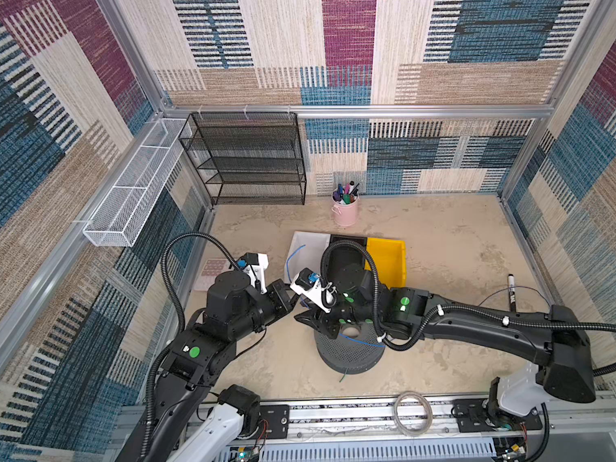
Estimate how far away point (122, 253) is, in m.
0.786
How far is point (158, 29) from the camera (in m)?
0.798
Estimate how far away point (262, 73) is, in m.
0.891
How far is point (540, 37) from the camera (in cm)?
84.4
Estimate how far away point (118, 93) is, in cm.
79.0
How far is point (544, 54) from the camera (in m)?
0.878
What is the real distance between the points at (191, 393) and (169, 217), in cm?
71.1
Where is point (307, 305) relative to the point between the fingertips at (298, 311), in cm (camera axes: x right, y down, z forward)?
2.0, -1.0, 0.6
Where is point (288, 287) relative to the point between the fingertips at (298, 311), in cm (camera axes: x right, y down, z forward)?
-0.6, -6.9, -8.2
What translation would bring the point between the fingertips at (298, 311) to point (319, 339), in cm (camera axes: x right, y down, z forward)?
3.5, 10.7, 12.5
